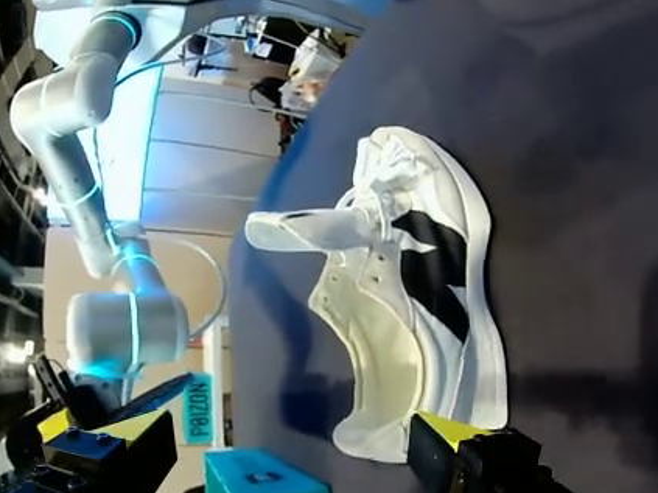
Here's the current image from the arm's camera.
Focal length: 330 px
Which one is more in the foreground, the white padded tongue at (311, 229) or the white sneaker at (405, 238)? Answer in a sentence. Checking the white padded tongue at (311, 229) against the white sneaker at (405, 238), the one with less depth is the white padded tongue.
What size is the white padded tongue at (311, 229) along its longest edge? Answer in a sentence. Based on the photo, the length of the white padded tongue at (311, 229) is estimated at 8.5 centimetres.
